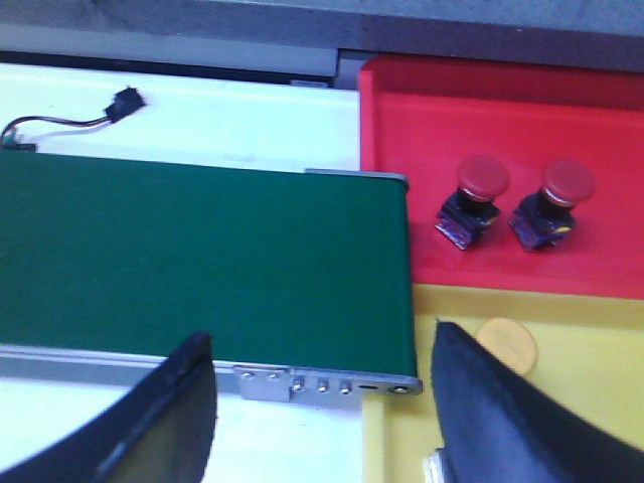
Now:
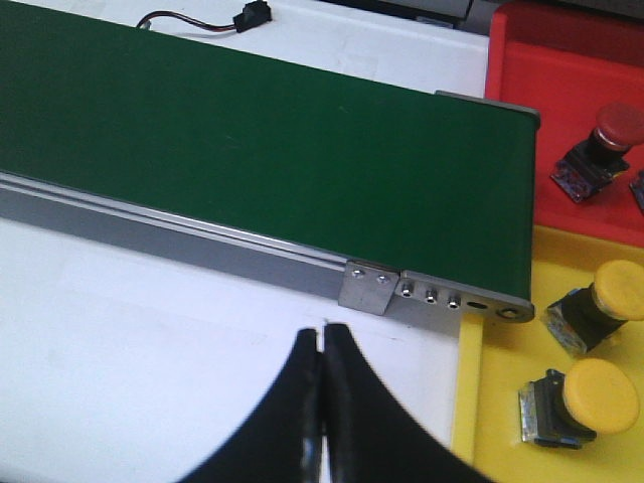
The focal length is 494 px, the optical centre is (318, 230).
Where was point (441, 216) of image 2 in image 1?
[323, 302]
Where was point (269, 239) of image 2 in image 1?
[149, 363]
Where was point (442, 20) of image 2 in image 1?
[315, 81]
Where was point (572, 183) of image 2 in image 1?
[453, 232]
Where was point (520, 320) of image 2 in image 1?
[412, 394]
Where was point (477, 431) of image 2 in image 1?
out of view
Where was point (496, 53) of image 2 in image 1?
[366, 111]
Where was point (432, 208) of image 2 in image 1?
[313, 295]
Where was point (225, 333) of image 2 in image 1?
hidden
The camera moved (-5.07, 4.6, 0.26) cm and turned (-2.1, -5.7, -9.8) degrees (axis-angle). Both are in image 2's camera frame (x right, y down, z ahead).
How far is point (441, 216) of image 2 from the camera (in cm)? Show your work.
In image 1: (323, 302)
Lens distortion: small
Without the rotation = (323, 302) rotated by (2.1, 5.7, 9.8) degrees = (361, 288)
Shift in x = 361 − 441 = -80 px
Pixels from centre = 361 − 318 = 43 px
Depth = (focal length × move right − pixels from centre × move ahead) / shift = (494 × (-5.07) − 43 × 0.26) / (-80) = (-2504.58 − 11.18) / (-80) = -2515.76 / (-80) = 31.4 cm
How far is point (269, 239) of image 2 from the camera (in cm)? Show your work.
In image 1: (149, 363)
Lens distortion: small
Without the rotation = (149, 363) rotated by (2.1, 5.7, 9.8) degrees = (185, 315)
Shift in x = 185 − 269 = -84 px
Pixels from centre = 185 − 318 = -133 px
Depth = (focal length × move right − pixels from centre × move ahead) / shift = (494 × (-5.07) − (-133) × 0.26) / (-84) = (-2504.58 − (-34.58)) / (-84) = -2470 / (-84) = 29.4 cm
